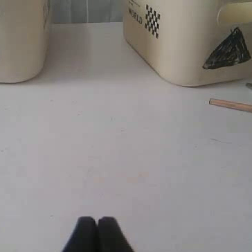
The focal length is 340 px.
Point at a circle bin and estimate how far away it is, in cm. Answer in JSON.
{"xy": [11, 41], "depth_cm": 43.6}
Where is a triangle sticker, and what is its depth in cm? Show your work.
Location: (227, 49)
Opposite edges: (208, 56), (245, 42)
Size in the image = sqrt((245 - 208)^2 + (56 - 42)^2) = 40 px
True size: about 5.2 cm
Distance from the camera = focal length * true size / size in the image = 340 * 5.2 / 40 = 44.2 cm
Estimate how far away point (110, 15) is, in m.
0.736
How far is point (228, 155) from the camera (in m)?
0.370
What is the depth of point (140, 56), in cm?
56.7
